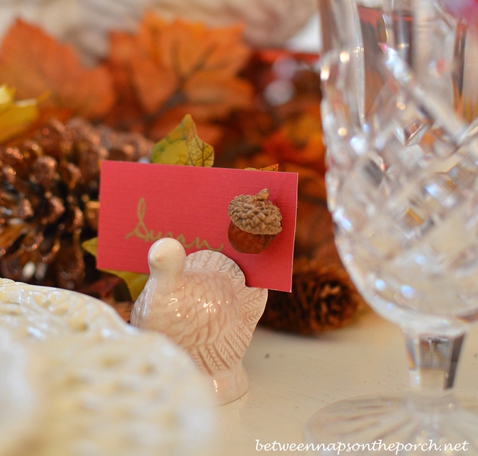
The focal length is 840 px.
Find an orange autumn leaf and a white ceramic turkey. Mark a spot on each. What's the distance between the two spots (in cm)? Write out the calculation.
Orange autumn leaf: pixel (180, 69), depth ≈ 51.1 cm
White ceramic turkey: pixel (202, 311), depth ≈ 32.8 cm
Difference across the image ≈ 13.1 cm
Depth difference = 51.1 − 32.8 = 18.3 cm
Distance = √(difference across the image² + depth difference²) = √(13.1² + 18.3²) = 22.5 cm
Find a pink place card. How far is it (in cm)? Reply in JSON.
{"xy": [190, 216], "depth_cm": 35.9}
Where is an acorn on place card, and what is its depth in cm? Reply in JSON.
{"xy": [253, 222], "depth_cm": 33.3}
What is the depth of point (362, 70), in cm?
31.0
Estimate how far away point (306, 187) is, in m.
0.47
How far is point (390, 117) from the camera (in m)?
0.30
